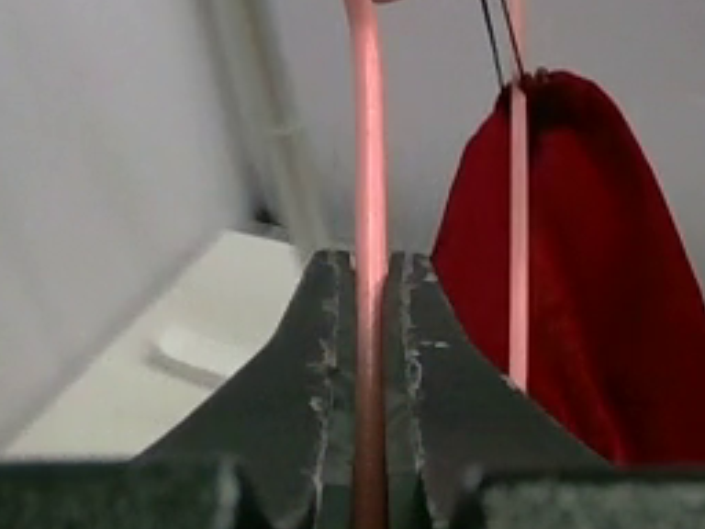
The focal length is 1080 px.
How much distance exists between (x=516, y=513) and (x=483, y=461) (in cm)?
4.7

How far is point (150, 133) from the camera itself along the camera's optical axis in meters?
0.914

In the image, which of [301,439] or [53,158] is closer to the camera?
[301,439]

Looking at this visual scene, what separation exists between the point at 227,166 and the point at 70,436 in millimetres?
303

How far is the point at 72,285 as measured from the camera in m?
0.874

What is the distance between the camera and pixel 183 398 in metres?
0.841

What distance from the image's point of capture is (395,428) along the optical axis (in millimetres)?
89

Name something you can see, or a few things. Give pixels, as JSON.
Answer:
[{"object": "hanger", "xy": [370, 147]}]

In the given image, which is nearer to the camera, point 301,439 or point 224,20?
point 301,439

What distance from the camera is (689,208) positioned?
0.824 m

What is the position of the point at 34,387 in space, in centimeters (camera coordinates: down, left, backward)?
(9.2, 25.0, -85.9)

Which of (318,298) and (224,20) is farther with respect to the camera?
(224,20)

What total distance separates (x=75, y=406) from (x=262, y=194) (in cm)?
29.3

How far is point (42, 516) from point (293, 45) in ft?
3.005

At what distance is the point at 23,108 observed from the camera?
2.580ft

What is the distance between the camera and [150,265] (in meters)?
0.952

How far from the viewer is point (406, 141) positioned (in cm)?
93.1

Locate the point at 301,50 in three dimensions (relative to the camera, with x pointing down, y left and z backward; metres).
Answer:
(-0.189, 0.048, -0.926)
